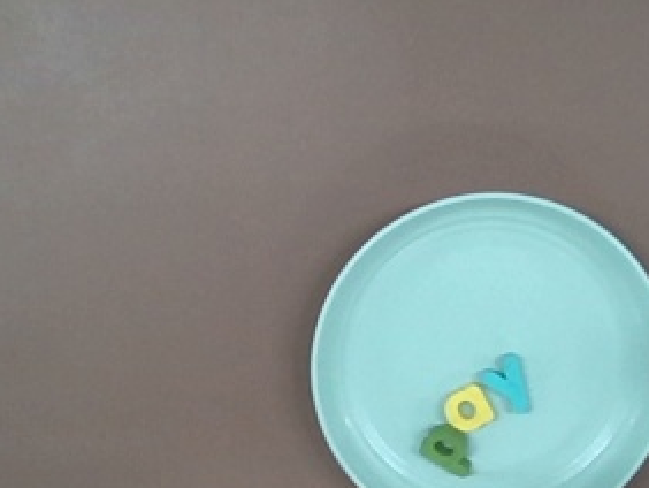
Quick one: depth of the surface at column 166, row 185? Around 20.7 inches.
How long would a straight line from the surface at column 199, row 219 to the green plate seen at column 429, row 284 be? Around 5.4 inches.
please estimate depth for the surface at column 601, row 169 Around 19.2 inches.
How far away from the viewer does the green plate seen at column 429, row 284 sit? Around 19.8 inches.
